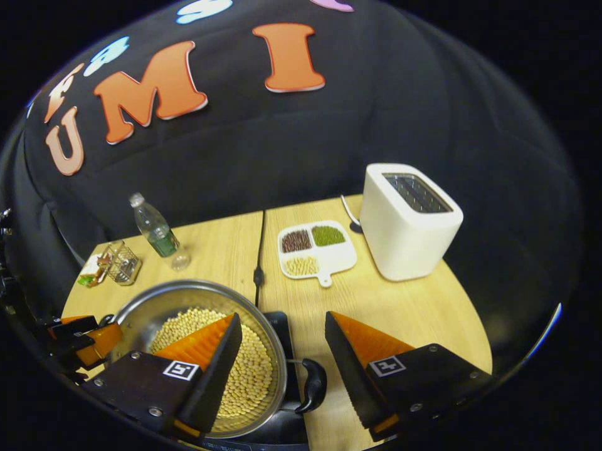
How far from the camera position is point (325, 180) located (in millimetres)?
532

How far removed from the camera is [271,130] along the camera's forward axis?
417 mm

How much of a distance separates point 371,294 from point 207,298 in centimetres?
26.2

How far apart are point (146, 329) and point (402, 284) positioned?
1.437ft

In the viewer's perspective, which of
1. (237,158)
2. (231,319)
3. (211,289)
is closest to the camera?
(231,319)

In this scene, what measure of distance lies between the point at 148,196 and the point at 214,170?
243 mm

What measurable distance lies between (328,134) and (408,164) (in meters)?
0.273

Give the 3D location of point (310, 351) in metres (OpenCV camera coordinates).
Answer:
(0.020, 0.203, 0.234)

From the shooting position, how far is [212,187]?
49.4cm

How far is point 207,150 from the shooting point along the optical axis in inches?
16.51

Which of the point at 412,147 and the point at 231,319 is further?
the point at 412,147

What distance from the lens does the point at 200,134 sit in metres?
0.386

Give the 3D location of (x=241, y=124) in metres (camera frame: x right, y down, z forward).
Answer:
(-0.131, -0.266, 0.394)

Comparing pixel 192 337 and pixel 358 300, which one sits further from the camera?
pixel 358 300

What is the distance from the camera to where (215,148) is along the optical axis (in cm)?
42.0

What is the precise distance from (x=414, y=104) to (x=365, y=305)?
57.6cm

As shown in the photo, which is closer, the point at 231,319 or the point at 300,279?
the point at 231,319

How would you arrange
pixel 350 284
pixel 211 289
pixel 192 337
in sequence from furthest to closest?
pixel 350 284 → pixel 211 289 → pixel 192 337

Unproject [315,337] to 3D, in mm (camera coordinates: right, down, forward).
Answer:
(26, 188, 255)

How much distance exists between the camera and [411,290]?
300 mm

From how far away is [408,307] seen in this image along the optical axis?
27.3 cm

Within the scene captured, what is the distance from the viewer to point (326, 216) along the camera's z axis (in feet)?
1.662

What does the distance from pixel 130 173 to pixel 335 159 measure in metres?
0.585
